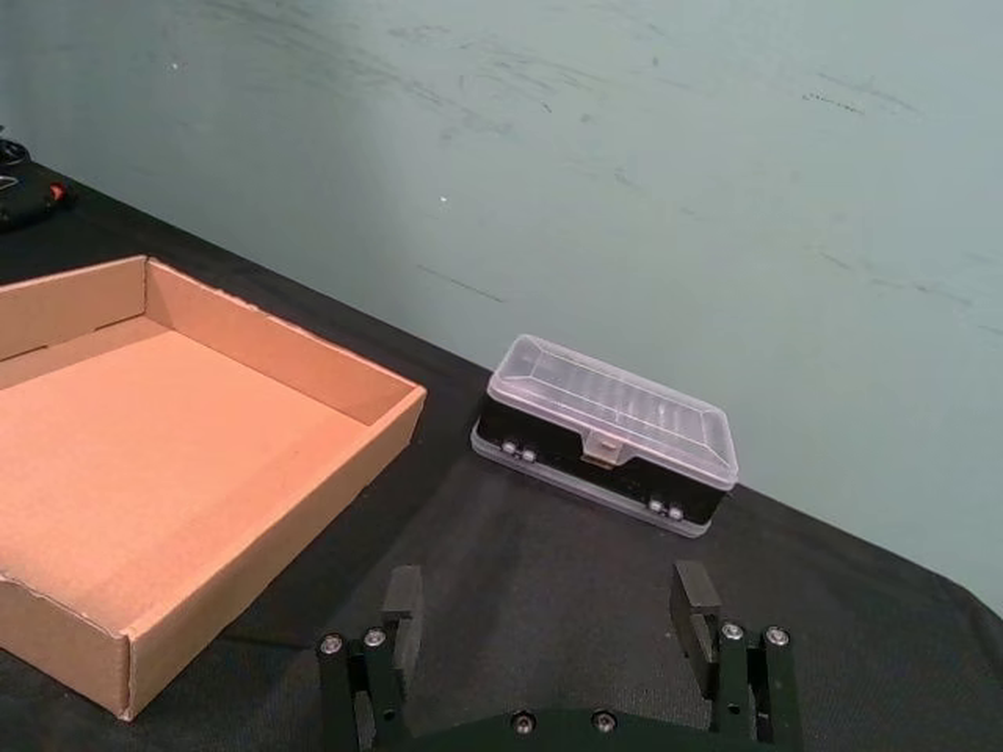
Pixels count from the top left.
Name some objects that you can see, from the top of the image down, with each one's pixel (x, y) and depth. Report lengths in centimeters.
- cardboard box: [170, 444]; 30.1 cm
- clear plastic storage box: [660, 455]; 35.8 cm

